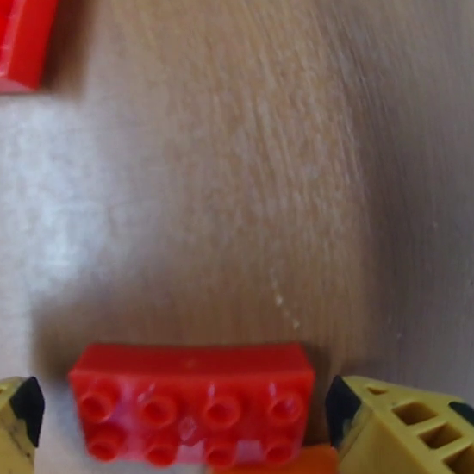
fingertips to the red lego: 0.7 centimeters
